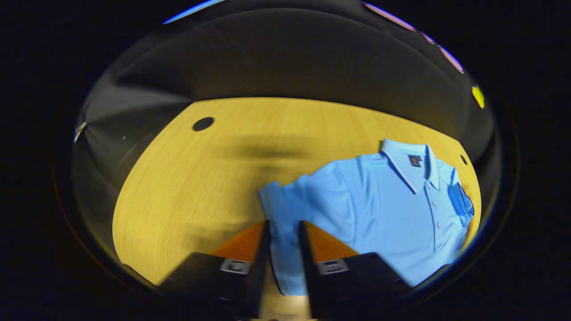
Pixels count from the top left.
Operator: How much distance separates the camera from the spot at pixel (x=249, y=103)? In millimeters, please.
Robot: 327 mm
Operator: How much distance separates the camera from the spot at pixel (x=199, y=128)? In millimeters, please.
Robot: 270 mm
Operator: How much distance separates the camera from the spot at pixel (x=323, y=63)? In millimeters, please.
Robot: 204 mm
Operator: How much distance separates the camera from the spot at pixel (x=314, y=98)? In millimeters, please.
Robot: 317 mm
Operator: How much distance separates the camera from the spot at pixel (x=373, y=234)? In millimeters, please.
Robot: 126 mm
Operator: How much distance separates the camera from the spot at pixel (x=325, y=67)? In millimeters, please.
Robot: 213 mm
